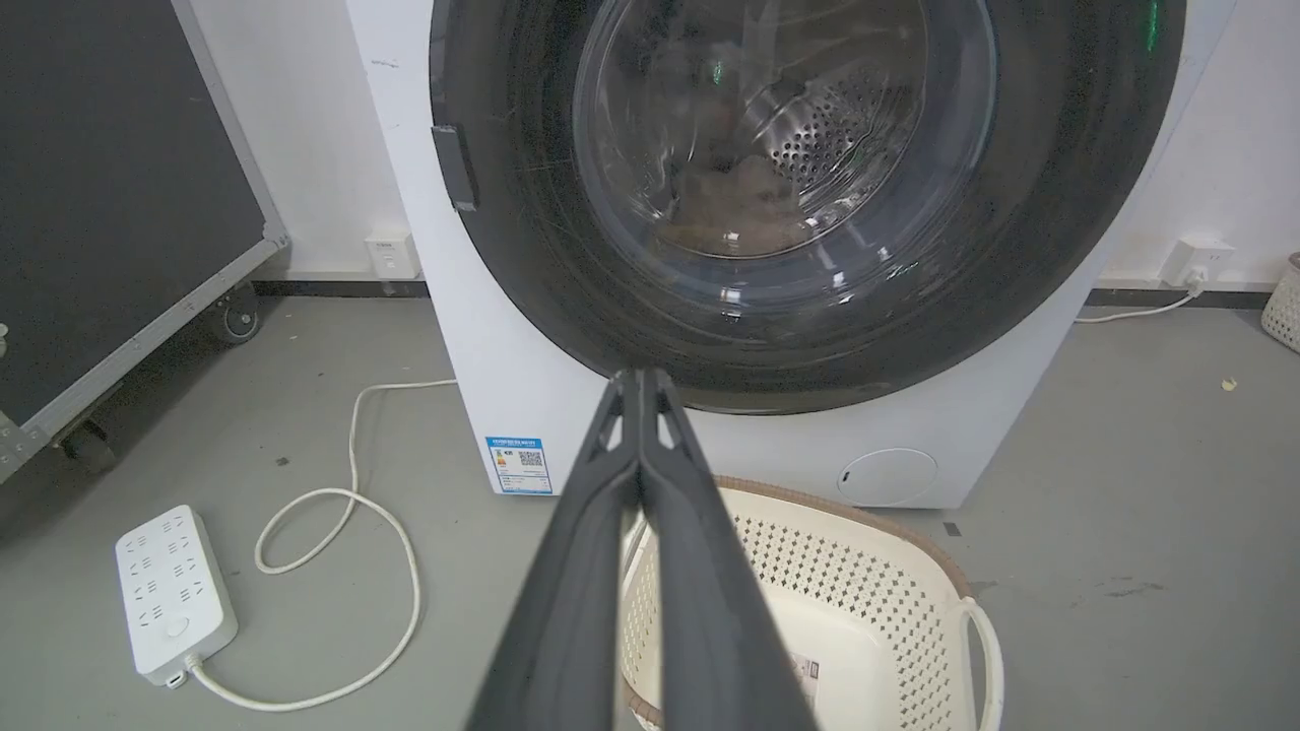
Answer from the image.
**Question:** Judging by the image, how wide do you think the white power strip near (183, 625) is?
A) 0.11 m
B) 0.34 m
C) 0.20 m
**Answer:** A

